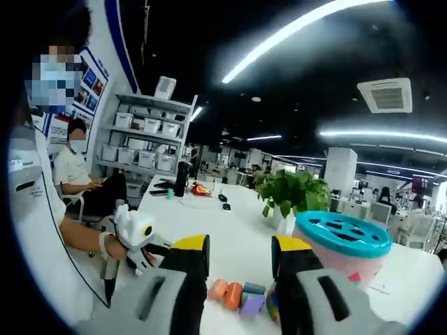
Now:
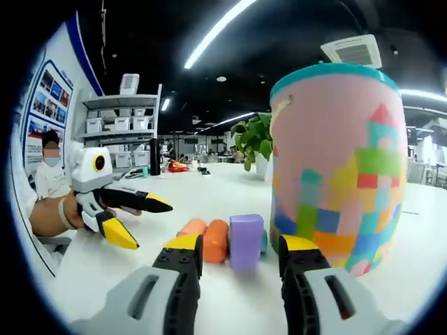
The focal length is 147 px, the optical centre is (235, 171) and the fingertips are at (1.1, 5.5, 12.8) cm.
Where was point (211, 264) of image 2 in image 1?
[227, 310]
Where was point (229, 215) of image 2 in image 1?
[243, 276]
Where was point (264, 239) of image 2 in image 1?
[263, 302]
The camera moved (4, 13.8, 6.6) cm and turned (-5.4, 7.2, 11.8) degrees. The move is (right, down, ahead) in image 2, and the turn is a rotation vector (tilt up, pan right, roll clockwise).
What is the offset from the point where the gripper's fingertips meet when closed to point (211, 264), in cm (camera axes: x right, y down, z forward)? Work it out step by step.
Match in image 1: (227, 310)
Lens distortion: too large to triangulate
Depth by eye ≈ 13.7 cm
Right of the camera ≈ -2.7 cm
Down from the camera ≈ 10.4 cm
Offset = (right, down, depth) − fingertips = (-2.7, 10.4, 13.7) − (1.1, 5.5, 12.8) = (-3.8, 4.9, 0.9) cm
Between the fingers? no
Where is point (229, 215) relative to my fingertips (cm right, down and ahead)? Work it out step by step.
Match in image 1: (243, 276)
Lens distortion: too large to triangulate
Depth by eye ≈ 27.6 cm
Right of the camera ≈ -1.3 cm
Down from the camera ≈ 8.6 cm
Offset = (right, down, depth) − fingertips = (-1.3, 8.6, 27.6) − (1.1, 5.5, 12.8) = (-2.4, 3.1, 14.8) cm
Between the fingers? no
